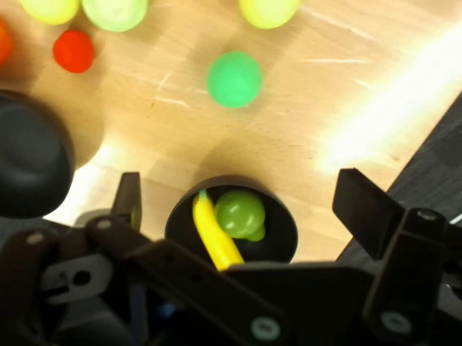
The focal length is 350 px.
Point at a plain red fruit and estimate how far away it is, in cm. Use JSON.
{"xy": [73, 51], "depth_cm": 38.8}
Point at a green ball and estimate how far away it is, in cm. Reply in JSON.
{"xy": [235, 80], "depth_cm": 37.8}
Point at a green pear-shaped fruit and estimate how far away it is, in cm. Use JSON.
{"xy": [241, 215], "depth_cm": 44.5}
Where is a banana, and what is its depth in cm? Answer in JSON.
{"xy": [212, 232], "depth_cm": 45.6}
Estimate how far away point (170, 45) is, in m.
0.407
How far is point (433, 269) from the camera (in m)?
0.081
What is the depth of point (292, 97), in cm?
41.5
